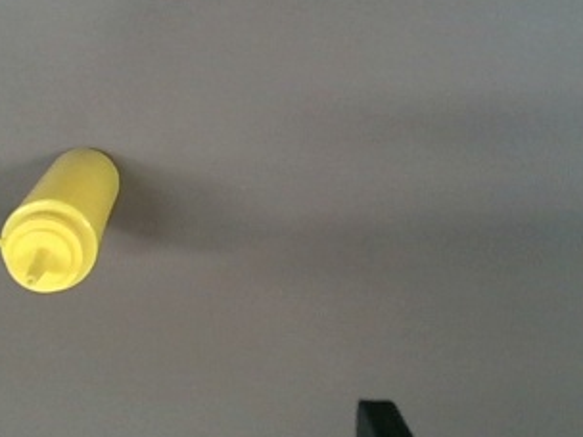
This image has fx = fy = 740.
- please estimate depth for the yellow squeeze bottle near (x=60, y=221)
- 0.351 m.
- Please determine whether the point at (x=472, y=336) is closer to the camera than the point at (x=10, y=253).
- No.
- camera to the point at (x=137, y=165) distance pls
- 0.492 m.
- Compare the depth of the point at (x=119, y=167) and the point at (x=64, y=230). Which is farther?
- The point at (x=119, y=167).
